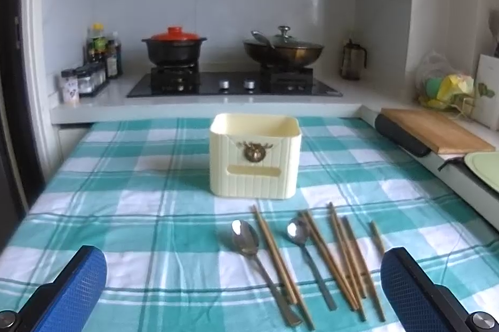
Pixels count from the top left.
If the image were cropped to keep only x >= width / 2, would the black pot at (165, 52) be cut out?
yes
Within the frame, could more equal-width items be lined up side by side to the right of the black pot at (165, 52) than to its left?
yes
